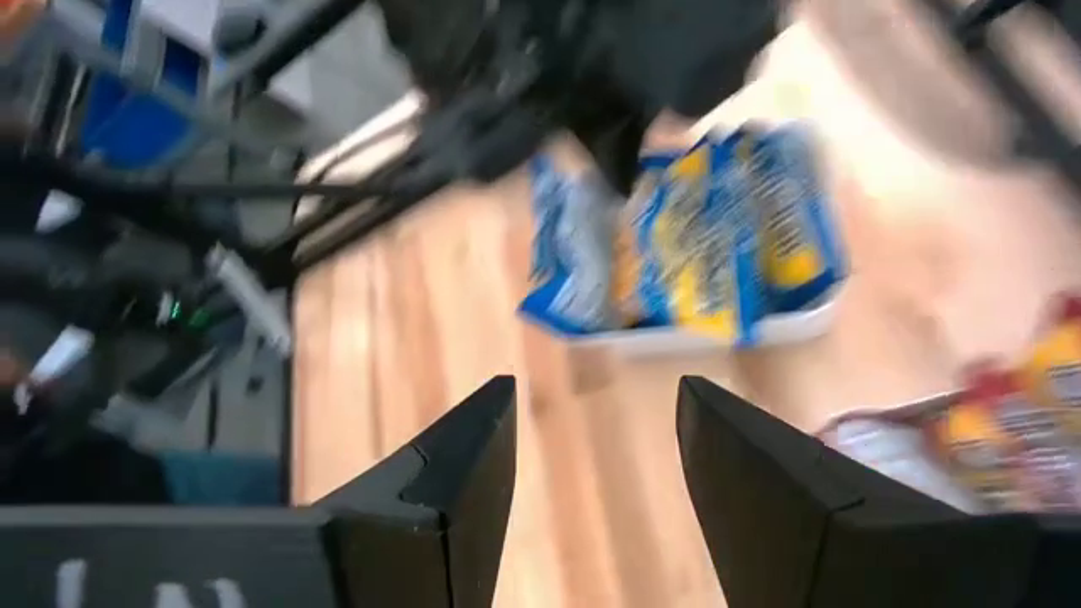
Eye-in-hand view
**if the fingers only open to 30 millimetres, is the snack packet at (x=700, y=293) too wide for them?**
yep

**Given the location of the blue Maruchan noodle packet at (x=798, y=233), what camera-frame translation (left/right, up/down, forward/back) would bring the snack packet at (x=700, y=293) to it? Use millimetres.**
52 to the right / 34 up / 18 back

